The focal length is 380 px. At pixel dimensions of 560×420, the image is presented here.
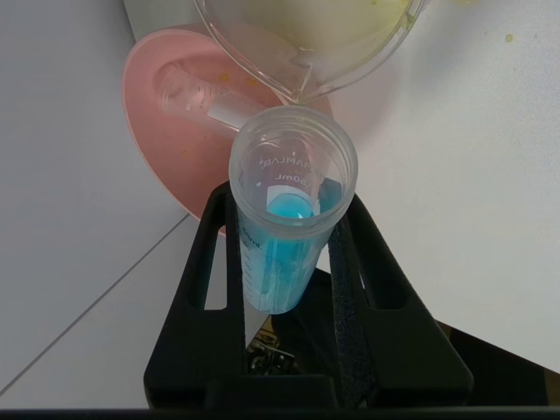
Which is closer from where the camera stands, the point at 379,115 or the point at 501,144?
the point at 501,144

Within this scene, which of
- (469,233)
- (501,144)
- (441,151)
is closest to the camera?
(501,144)

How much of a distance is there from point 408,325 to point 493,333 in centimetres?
28.9

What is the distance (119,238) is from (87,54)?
174 mm

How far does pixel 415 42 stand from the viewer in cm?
20.4

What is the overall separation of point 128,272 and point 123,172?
0.114m

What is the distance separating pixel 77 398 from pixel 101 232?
18.7cm

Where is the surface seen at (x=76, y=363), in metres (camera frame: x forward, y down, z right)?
(0.366, 0.156, -0.207)

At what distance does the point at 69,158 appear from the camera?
29.2 cm

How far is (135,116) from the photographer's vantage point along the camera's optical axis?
0.254 meters

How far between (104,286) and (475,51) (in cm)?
36.2

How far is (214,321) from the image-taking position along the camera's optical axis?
0.252ft

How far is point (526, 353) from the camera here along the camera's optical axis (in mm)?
308

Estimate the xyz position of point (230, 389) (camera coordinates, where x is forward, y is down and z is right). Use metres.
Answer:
(0.062, 0.030, -0.008)

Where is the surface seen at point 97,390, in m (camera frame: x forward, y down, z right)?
(0.407, 0.203, -0.206)

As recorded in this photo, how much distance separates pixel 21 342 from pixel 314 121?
331 mm

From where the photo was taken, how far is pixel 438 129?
22.8cm

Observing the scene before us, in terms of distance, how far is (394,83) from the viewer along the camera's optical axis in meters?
0.224

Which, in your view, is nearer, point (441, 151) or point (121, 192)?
point (441, 151)

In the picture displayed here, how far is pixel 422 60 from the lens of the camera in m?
0.208

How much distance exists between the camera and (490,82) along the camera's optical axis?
19.8cm

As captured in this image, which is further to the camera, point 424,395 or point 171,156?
point 171,156

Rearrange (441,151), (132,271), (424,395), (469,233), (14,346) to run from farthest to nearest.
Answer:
1. (132,271)
2. (14,346)
3. (469,233)
4. (441,151)
5. (424,395)
